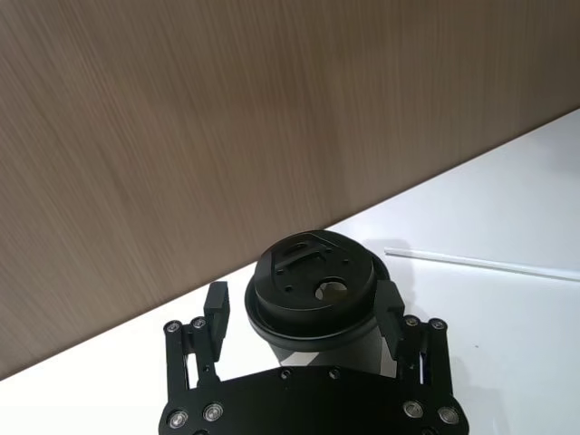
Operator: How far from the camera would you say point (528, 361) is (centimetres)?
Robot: 24.5 centimetres
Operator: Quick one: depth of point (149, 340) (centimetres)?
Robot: 34.6 centimetres
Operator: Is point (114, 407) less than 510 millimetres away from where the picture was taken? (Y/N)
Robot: Y
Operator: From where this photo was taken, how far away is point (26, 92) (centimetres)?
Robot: 27.1 centimetres
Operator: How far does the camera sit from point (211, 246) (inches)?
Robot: 15.4 inches
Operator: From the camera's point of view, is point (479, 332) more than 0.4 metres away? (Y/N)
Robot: N
